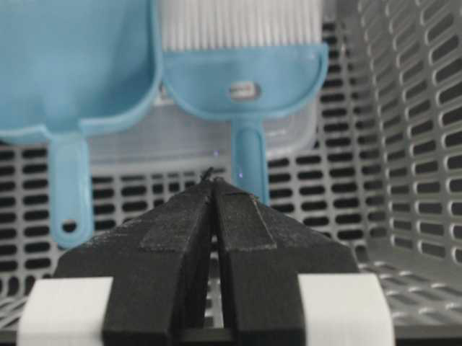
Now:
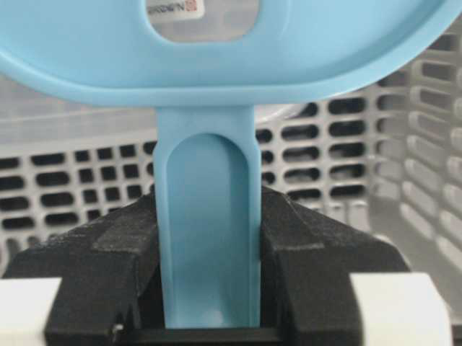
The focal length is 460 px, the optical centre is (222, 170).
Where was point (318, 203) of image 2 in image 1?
hidden
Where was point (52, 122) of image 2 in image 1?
[157, 152]
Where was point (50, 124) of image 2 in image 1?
[156, 153]
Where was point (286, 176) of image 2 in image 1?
[304, 222]
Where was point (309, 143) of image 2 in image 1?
[318, 197]
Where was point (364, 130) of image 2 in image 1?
[356, 187]
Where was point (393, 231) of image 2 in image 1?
[387, 254]
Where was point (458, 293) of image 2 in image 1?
[434, 265]
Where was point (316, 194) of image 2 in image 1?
[327, 236]
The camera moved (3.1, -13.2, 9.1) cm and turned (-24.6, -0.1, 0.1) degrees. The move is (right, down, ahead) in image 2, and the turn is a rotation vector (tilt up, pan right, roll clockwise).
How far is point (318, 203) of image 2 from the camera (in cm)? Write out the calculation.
Same point in image 1: hidden, so can't triangulate
Depth by eye ≈ 30.1 cm
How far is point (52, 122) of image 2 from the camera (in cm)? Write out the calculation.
Same point in image 1: (157, 152)
Lens distortion: small
Corrected for the turn = (157, 152) rotated by (24.6, 0.1, -0.1) degrees = (150, -63)
Disparity in y = -63 - 122 = -185 px
Pixels from centre = -63 - 170 = -233 px
Depth = (focal length · move down - pixels from centre · move ahead) / disparity = (460 · (-13.2) - (-233) · 9.1) / (-185) = (-6072 - (-2120.3)) / (-185) = -3951.7 / (-185) = 21.4 cm
